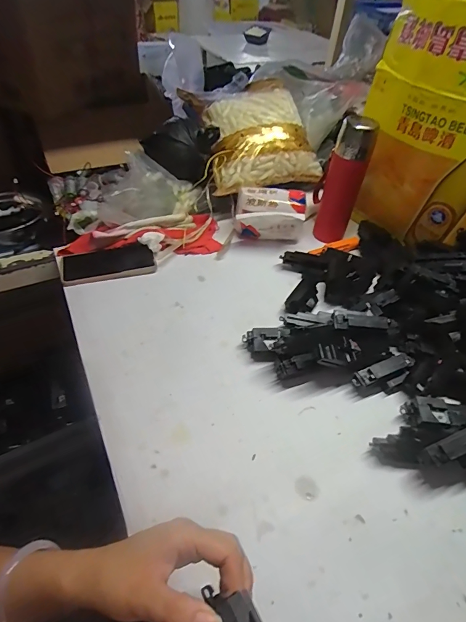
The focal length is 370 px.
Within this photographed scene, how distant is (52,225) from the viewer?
712 millimetres

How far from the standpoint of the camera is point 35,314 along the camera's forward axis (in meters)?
1.00

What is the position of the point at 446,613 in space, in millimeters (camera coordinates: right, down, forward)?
(212, 299, 363)

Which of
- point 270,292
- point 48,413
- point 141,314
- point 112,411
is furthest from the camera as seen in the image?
point 48,413

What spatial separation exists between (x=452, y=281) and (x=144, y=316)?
51.5 centimetres

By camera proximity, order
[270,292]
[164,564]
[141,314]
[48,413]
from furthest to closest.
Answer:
[48,413]
[270,292]
[141,314]
[164,564]

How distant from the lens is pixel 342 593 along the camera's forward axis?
1.202 feet

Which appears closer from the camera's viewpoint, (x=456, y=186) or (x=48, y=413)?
(x=456, y=186)

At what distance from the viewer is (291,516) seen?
1.353ft

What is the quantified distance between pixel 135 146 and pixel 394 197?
0.53m

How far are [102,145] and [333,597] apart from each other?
2.627 feet

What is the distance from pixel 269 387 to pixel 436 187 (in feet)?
1.54

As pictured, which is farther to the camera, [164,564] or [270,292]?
[270,292]

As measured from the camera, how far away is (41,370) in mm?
1109

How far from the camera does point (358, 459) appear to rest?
46.3 centimetres

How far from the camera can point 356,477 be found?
0.45 metres

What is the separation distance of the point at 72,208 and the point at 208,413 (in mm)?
468

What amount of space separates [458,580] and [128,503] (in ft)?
1.18

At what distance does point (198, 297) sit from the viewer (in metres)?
0.64

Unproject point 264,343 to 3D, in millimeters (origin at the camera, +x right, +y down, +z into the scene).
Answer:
(47, 49, 551)

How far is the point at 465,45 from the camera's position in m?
0.53

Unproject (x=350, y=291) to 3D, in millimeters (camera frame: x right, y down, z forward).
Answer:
(204, -34, 636)
